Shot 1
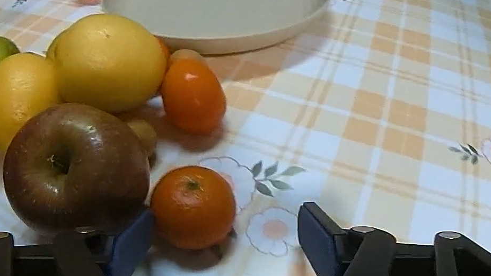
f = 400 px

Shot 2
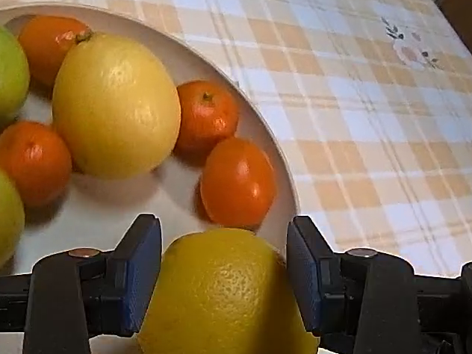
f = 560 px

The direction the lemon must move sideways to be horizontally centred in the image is right.
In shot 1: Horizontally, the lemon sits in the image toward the left.
